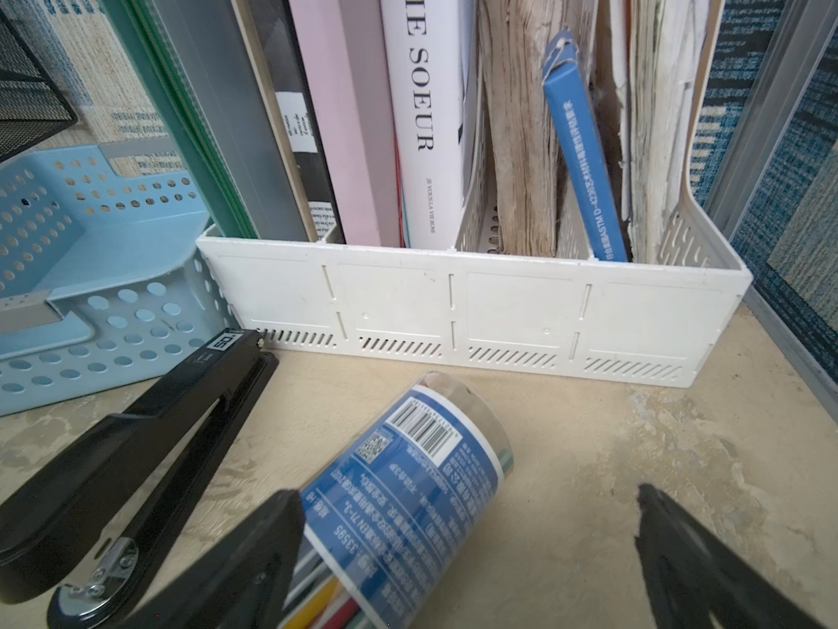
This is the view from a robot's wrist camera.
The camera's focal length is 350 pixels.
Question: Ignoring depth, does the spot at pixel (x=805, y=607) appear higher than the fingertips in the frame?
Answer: no

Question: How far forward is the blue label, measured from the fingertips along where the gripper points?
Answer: 0.030 m

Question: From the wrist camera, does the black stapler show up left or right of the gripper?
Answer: left

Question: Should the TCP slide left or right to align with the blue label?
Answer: left

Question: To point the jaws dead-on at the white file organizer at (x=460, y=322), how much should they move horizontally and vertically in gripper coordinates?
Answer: left by 0.007 m, down by 0.023 m

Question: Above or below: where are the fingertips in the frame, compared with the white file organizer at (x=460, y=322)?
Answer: below

